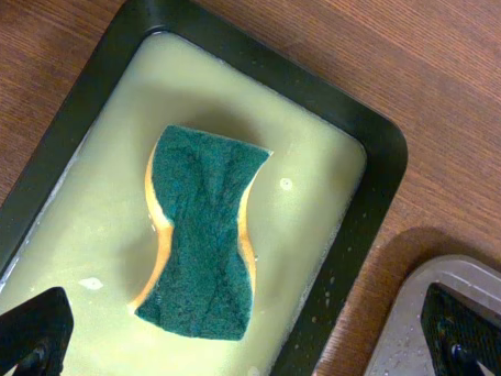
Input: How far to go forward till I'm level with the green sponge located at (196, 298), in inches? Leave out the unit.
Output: 3.2
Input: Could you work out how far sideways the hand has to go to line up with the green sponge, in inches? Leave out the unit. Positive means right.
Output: -1.2
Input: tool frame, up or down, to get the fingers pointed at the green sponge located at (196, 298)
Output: down
